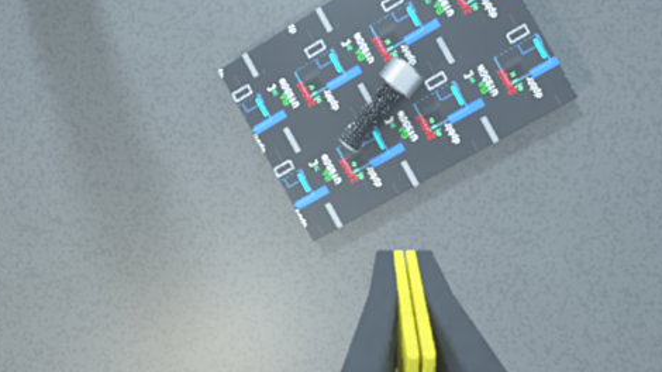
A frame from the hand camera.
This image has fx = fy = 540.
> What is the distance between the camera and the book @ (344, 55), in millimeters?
Looks like 357 mm.
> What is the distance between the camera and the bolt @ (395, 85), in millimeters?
Looks like 327 mm.
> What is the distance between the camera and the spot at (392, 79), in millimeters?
Looks like 327 mm.
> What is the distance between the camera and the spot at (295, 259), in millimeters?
Looks like 390 mm.
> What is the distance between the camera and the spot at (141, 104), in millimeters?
Looks like 402 mm.
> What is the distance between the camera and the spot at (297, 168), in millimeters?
Looks like 369 mm.
